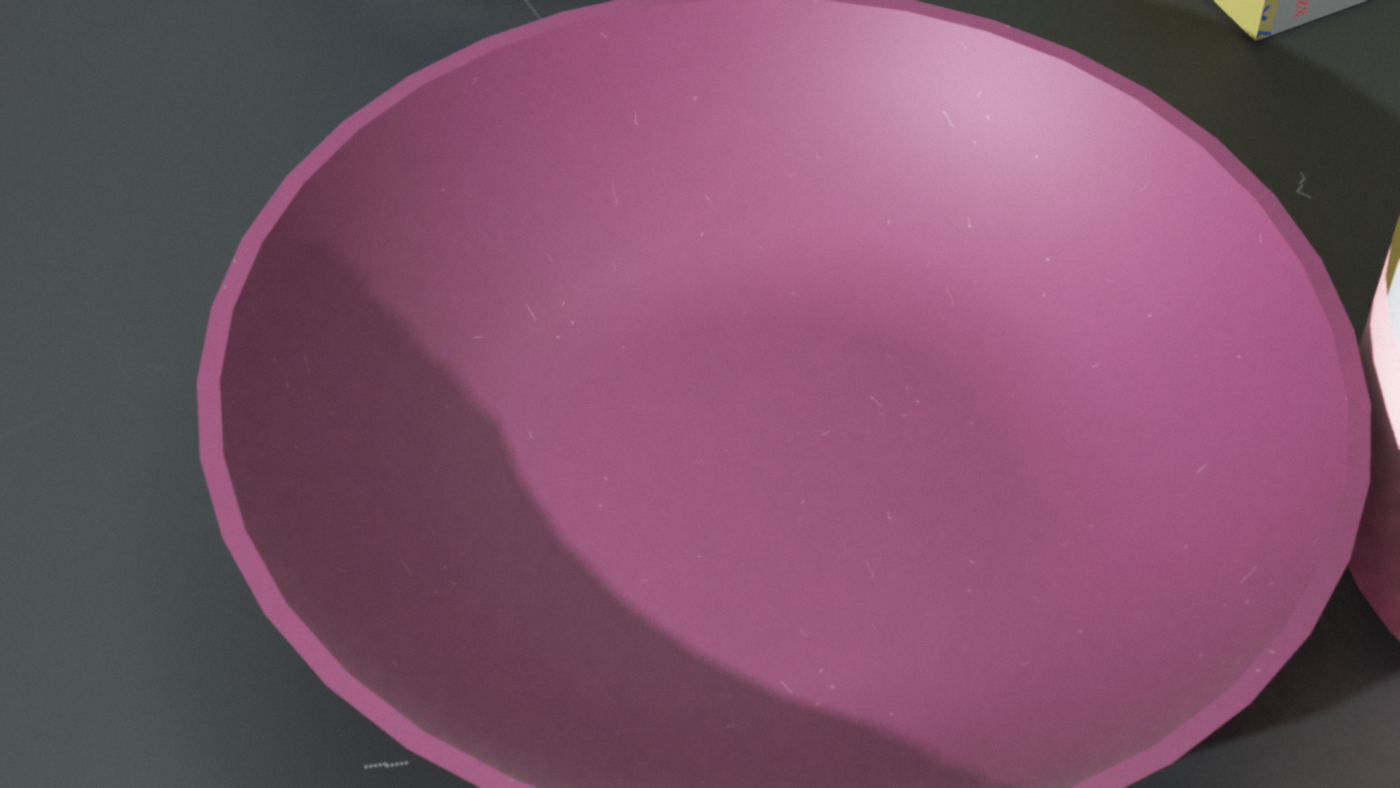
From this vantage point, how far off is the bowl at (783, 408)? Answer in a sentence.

In this image, the depth of the bowl at (783, 408) is roughly 14.5 inches.

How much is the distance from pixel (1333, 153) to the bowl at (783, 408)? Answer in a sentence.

Measured point to point, pixel (1333, 153) and the bowl at (783, 408) are 4.4 inches apart.

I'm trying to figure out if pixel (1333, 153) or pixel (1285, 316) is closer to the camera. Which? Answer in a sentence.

For pixel (1333, 153) versus pixel (1285, 316), closer to the camera is pixel (1285, 316).

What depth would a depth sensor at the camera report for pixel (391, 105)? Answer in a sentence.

The range from the camera to pixel (391, 105) is 14.5 inches.

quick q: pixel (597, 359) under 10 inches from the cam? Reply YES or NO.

NO

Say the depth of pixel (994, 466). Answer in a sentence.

Relative to the camera, pixel (994, 466) sits at a depth of 14.2 inches.

